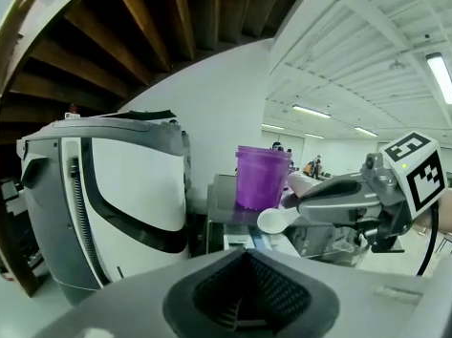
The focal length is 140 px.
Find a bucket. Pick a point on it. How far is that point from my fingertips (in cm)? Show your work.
Where the fingertips would meet: at (252, 244), depth ≈ 11.0 cm
Bucket: at (263, 179), depth ≈ 36.7 cm
Ahead = object depth - fingertip depth = 36.7 - 11.0 = 25.7 cm
Right of the fingertips ≈ 4.4 cm
Down from the fingertips ≈ -5.0 cm
Straight-line distance = √(ahead² + right² + down²) = √(25.7² + 4.4² + (-5.0)²) = 26.5 cm
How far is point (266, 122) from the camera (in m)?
4.385
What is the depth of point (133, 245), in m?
0.374
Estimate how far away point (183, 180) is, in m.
0.618
